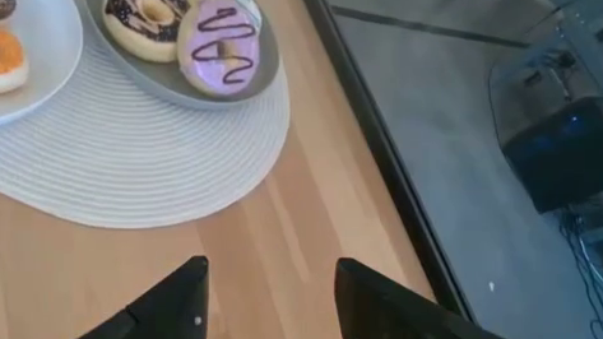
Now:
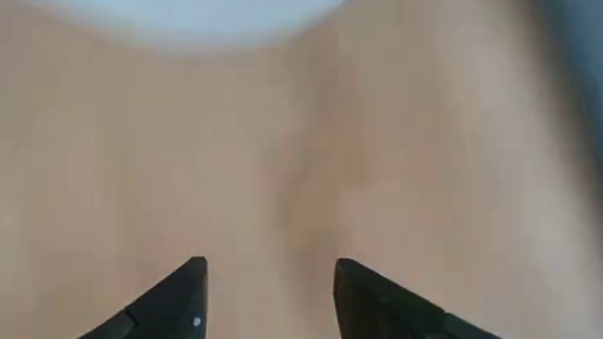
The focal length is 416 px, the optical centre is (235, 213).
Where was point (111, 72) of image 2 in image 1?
[41, 236]
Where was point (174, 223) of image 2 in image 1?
out of view
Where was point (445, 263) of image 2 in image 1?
out of view
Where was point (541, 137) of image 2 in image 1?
[423, 293]
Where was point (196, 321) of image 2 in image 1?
on the gripper
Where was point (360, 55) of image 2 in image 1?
[272, 223]
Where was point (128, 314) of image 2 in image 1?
on the gripper
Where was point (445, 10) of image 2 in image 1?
[340, 186]
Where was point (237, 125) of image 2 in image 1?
hidden
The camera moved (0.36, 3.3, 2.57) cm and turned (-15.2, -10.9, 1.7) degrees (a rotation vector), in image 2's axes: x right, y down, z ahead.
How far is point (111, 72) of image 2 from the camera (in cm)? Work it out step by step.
Match in image 1: (41, 236)
Lens distortion: small
With the camera's turn undone = (41, 236) rotated by (15.2, 10.9, -1.7) degrees = (127, 131)
Parallax in y = 131 - 72 = 59 px
Pixels from centre = 131 - 213 = -82 px
Depth = (focal length · move down - pixels from centre · move ahead) / parallax = (416 · 3.3 - (-82) · 2.57) / 59 = (1372.8 - (-210.74)) / 59 = 1583.54 / 59 = 26.8 cm
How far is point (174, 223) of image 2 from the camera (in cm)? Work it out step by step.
Match in image 1: out of view, so can't triangulate
Depth by eye ≈ 25.9 cm
